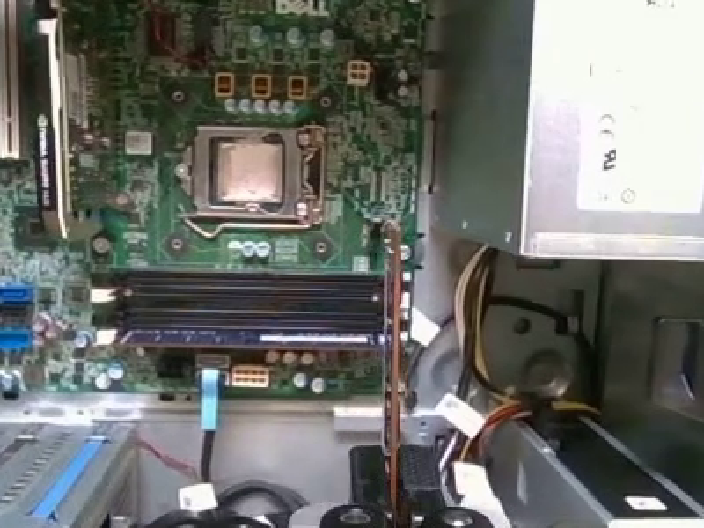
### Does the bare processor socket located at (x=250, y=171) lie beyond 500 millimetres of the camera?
No.

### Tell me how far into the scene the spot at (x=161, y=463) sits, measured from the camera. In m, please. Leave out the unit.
0.388

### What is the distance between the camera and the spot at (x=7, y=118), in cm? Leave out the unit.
33.3

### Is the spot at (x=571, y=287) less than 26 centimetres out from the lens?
No.

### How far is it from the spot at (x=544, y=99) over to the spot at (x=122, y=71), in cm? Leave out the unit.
22.0

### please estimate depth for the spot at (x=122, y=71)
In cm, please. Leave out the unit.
34.9

